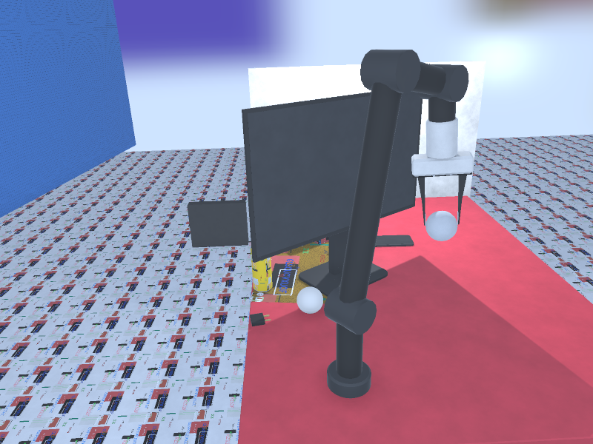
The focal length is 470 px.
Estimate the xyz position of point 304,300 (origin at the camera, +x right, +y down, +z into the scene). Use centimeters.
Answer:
(1.9, 19.1, 114.7)

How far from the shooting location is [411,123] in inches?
52.50

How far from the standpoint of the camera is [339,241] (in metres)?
1.31

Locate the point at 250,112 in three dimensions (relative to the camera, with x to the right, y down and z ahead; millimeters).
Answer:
(-99, -235, 1007)

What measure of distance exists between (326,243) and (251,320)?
0.50m

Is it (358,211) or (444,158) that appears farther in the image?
(444,158)

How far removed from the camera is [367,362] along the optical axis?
3.289 ft

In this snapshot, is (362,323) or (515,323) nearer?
(362,323)

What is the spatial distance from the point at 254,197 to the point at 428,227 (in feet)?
1.29

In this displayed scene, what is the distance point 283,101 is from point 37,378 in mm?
1551

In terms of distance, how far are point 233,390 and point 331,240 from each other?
925 millimetres

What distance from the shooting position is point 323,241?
5.120 feet

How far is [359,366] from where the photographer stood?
906 millimetres

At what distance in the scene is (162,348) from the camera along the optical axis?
2151mm

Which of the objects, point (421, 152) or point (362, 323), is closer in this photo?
point (362, 323)

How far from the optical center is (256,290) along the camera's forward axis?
4.211 ft

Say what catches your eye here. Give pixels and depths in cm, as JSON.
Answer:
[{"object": "charger", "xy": [258, 319], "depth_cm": 113.8}, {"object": "phone", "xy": [393, 240], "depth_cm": 154.7}, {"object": "ball", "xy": [310, 300], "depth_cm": 114.3}, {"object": "monitor", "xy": [319, 176], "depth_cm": 118.1}]

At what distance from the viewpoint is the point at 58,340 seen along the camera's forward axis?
2.24 meters
